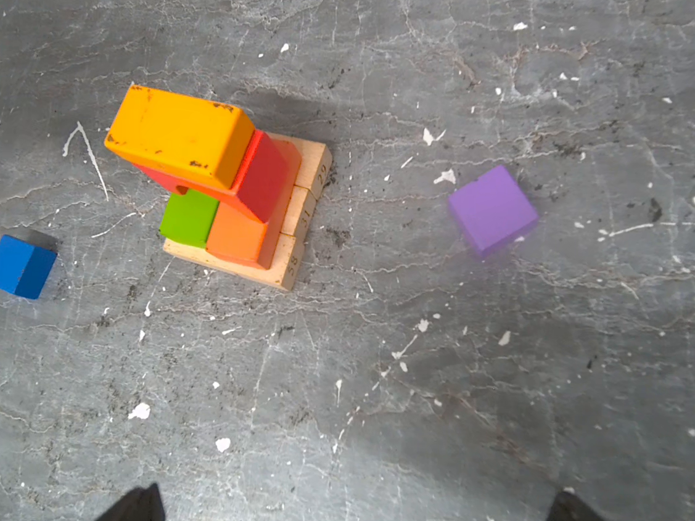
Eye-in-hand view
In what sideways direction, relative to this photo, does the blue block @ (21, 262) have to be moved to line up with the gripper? Right
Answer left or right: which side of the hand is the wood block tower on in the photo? Left
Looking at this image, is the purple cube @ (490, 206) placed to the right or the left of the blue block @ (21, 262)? Right
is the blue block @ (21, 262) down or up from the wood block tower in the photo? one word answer Down
